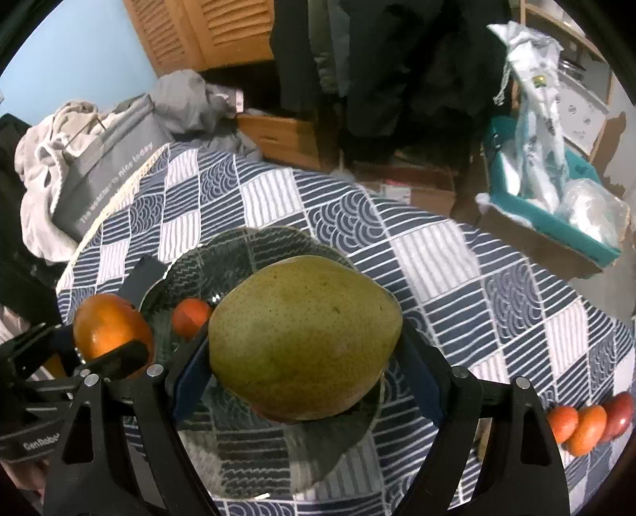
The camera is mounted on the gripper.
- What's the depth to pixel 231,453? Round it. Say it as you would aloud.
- sixteen centimetres
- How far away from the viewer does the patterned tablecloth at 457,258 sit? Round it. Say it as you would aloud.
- twenty centimetres
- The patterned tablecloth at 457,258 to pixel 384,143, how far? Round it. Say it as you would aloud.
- fifty-six centimetres
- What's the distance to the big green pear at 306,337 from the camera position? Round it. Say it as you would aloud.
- eight centimetres
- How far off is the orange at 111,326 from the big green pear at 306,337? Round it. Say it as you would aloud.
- twelve centimetres
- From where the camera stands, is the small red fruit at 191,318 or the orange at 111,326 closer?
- the orange
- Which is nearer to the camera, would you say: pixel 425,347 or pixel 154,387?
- pixel 154,387
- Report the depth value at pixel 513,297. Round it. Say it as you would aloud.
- eighteen centimetres
